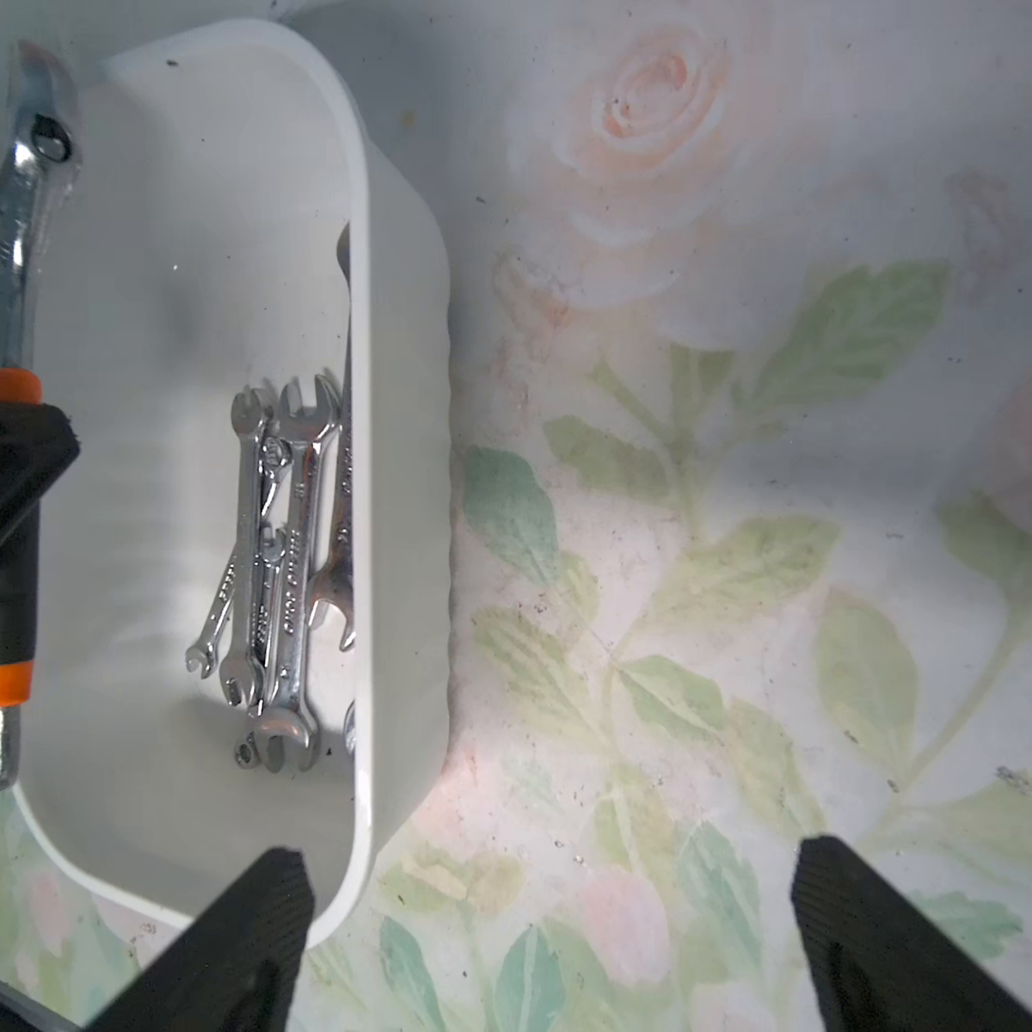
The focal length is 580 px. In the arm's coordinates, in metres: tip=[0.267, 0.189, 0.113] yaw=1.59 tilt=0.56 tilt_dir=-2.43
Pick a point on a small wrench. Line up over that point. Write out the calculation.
Small wrench: at (301, 424)
Spot straight below the gripper: (650, 680)
Error right in the image: about -0.136 m
Error up in the image: about 0.083 m
Image right, in the arm's axes = (cos(yaw), sin(yaw)) = (cos(1.59), sin(1.59)) = (-0.019, 1.000)
Image up, in the arm's axes = (-sin(yaw), cos(yaw)) = (-1.000, -0.019)
Move = error right * image right + error up * image up = -0.136 * (-0.019, 1.000) + 0.083 * (-1.000, -0.019) = (-0.080, -0.138) m
Target = tip + move = (0.267, 0.189) + (-0.080, -0.138) = (0.187, 0.051) m
Length of the move = sqrt((-0.080)^2 + (-0.138)^2) = 0.160 m
Lined up before moving (within 0.02 m)? 0.160 >= 0.02, so no
